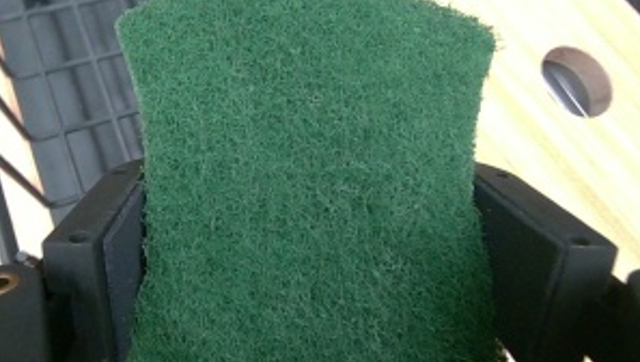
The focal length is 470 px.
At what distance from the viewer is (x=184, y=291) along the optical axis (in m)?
0.073

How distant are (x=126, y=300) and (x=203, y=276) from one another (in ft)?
0.041

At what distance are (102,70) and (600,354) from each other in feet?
0.596

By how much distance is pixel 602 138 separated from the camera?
30.1cm

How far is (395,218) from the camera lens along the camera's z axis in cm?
7.6

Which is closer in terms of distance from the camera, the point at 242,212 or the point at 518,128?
the point at 242,212

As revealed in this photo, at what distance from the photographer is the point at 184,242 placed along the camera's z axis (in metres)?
0.074

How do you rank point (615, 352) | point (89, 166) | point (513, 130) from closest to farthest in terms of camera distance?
point (615, 352) → point (89, 166) → point (513, 130)

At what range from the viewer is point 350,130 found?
0.077 m

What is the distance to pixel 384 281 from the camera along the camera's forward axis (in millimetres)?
75

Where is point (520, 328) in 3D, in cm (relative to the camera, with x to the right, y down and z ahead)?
(3.1, 2.3, 7.6)

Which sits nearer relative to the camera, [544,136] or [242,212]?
[242,212]

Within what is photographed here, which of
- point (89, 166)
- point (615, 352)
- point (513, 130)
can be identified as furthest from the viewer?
point (513, 130)

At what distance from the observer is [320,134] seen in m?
0.076

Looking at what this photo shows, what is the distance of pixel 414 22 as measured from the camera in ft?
0.267

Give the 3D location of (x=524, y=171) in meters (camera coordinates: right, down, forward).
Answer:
(0.114, -0.006, 0.278)

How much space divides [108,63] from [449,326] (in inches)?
6.53

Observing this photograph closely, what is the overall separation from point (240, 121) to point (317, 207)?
0.019m

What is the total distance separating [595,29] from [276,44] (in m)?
0.324

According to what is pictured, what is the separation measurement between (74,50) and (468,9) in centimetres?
23.4

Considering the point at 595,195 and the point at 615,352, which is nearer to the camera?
the point at 615,352

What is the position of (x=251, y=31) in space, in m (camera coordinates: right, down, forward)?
(-0.012, -0.025, 0.077)

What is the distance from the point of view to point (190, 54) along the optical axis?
76 mm
